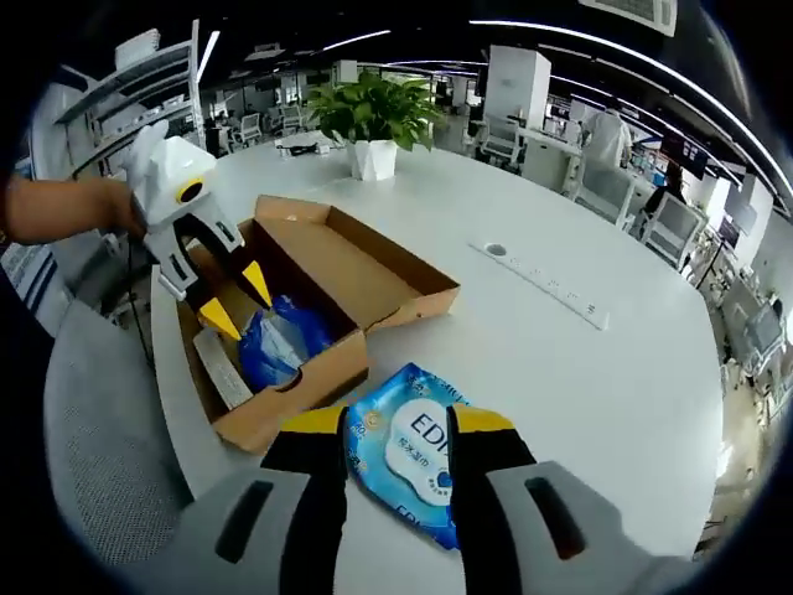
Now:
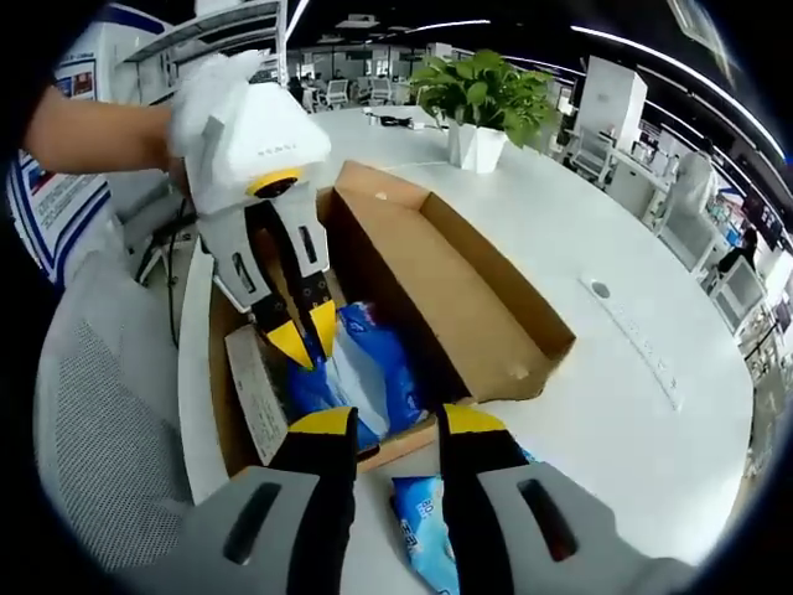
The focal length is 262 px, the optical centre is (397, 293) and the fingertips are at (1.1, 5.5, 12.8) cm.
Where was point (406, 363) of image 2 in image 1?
[322, 328]
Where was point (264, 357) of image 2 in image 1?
[222, 345]
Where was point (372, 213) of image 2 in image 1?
[284, 231]
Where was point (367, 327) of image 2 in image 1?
[290, 310]
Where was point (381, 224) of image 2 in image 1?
[291, 237]
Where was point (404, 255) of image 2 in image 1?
[309, 255]
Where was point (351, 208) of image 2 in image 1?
[268, 231]
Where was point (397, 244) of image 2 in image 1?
[305, 249]
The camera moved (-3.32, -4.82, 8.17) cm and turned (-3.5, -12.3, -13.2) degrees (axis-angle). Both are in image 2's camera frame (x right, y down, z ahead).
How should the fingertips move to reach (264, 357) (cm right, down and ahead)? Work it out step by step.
Same point in image 1: (222, 345)
Lens distortion: too large to triangulate
Depth by eye ≈ 18.7 cm
Right of the camera ≈ -10.7 cm
Down from the camera ≈ 5.2 cm
From the fingertips = (right, down, depth) − fingertips = (-10.7, 5.2, 18.7) − (1.1, 5.5, 12.8) = (-11.8, -0.3, 5.9) cm
Between the fingers? no
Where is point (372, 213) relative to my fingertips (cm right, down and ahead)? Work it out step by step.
Same point in image 1: (284, 231)
Lens distortion: too large to triangulate
Depth by eye ≈ 29.0 cm
Right of the camera ≈ -2.9 cm
Down from the camera ≈ -9.1 cm
From the fingertips = (right, down, depth) − fingertips = (-2.9, -9.1, 29.0) − (1.1, 5.5, 12.8) = (-4.0, -14.6, 16.2) cm
Between the fingers? no
